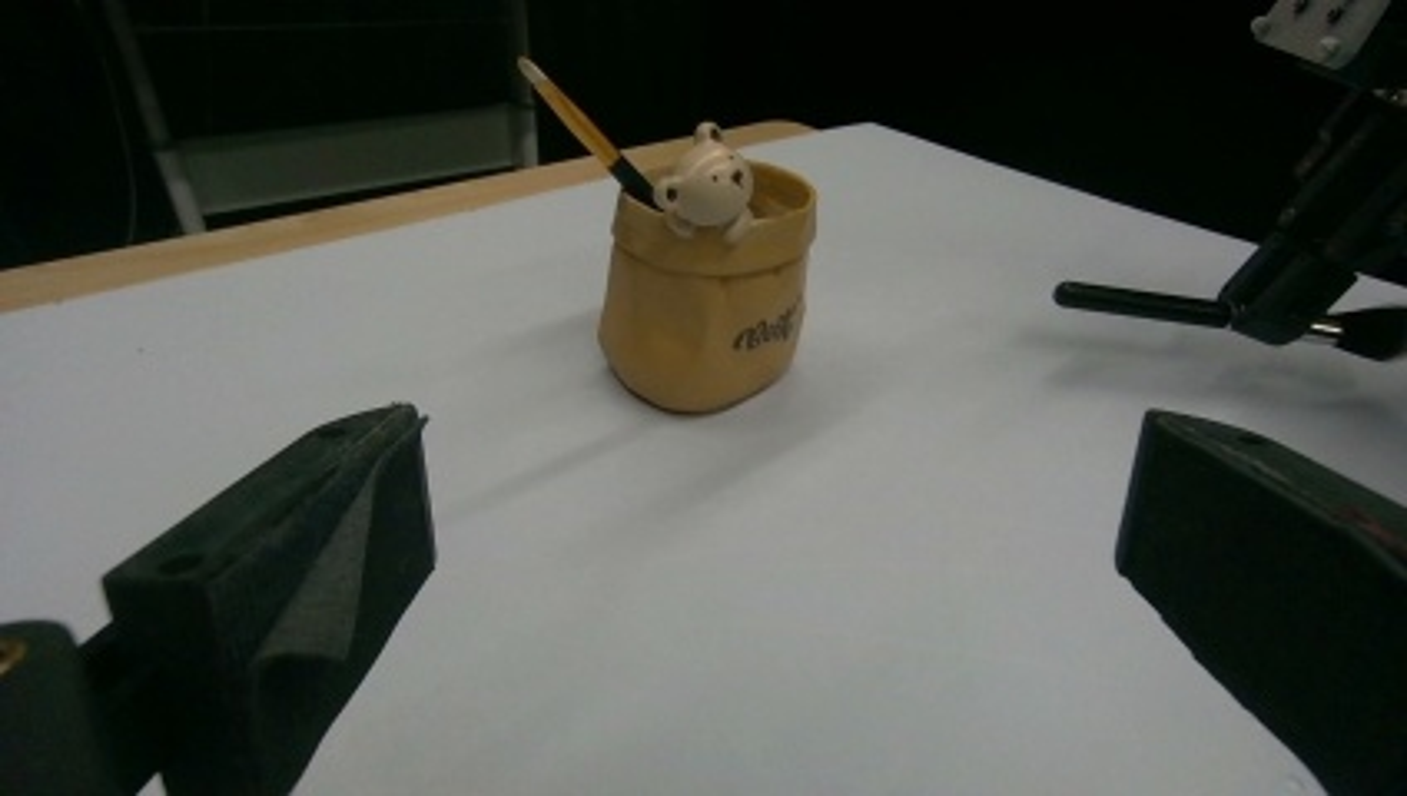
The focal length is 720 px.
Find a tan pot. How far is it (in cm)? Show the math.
Pixel: (705, 293)
Edges: (613, 271), (800, 298)
Size in pixels = √((800 - 613)² + (298 - 271)²) = 189 px
Actual size ≈ 7.3 cm
Depth = focal length × actual size / size in pixels = 720 × 7.3 / 189 = 27.8 cm
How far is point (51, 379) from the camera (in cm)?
27.4
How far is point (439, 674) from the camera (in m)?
0.19
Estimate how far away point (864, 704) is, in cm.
18.8
